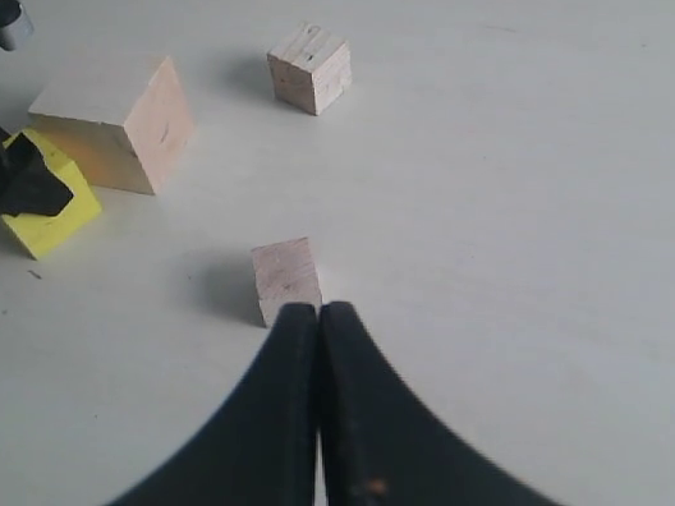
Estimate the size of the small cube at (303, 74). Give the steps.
Actual span ≈ 7.4 cm
Opposite edges: (280, 98), (340, 37)
Span in pixels = sqrt((340 - 280)^2 + (98 - 37)^2) = 86 px
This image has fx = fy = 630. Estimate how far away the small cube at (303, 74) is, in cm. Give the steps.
Depth = focal length * actual span / span in pixels = 630 * 7.4 / 86 = 54.2 cm
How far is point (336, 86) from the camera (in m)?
0.536
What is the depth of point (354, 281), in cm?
42.9
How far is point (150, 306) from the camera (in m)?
0.434
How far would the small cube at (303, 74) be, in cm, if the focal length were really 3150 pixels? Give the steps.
Depth = focal length * actual span / span in pixels = 3150 * 7.4 / 86 = 271.0 cm
